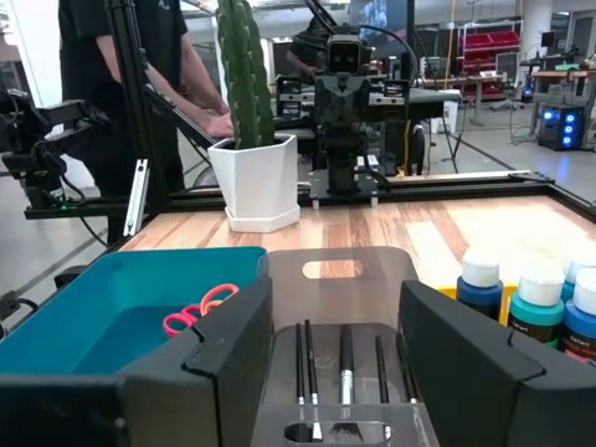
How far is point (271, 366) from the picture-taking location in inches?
13.84

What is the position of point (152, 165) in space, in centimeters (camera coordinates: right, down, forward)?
(-27.6, -10.9, 76.2)

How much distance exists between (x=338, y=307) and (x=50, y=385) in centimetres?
37.9

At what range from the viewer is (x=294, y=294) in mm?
402

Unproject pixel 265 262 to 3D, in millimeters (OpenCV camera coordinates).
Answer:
(-31, 37, 384)

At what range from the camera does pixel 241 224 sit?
0.66m

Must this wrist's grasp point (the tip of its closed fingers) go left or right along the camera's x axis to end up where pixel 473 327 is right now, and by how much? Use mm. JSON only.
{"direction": "right", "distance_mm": 22}

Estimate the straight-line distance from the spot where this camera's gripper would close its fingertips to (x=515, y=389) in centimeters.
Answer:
5.5

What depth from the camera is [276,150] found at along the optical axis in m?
0.61

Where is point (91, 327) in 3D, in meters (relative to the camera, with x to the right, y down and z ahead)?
(-0.211, 0.106, 0.409)

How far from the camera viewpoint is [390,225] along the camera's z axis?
25.51 inches

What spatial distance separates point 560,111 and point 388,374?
533.9 centimetres

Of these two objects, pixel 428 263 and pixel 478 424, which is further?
pixel 428 263

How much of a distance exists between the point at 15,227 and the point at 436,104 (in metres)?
3.77

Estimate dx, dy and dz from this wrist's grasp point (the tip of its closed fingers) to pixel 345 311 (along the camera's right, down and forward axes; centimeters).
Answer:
(3.7, 6.8, 29.4)

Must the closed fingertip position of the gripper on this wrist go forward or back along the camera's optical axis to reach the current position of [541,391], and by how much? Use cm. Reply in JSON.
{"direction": "back", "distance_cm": 5.6}

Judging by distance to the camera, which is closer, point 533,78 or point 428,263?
point 428,263

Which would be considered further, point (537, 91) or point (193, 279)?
point (537, 91)

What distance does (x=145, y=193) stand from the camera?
29.07 inches

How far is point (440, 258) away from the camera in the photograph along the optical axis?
1.730 ft

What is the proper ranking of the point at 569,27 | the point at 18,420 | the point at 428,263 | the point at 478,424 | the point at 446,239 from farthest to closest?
the point at 569,27 > the point at 446,239 > the point at 428,263 > the point at 478,424 > the point at 18,420

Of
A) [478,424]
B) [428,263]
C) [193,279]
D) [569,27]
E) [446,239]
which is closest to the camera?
[478,424]

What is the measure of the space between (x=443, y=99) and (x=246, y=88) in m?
0.77

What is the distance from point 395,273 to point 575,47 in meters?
5.85

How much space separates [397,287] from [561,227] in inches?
14.22

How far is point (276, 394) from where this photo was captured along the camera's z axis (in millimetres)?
321

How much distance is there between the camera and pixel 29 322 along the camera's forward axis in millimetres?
332
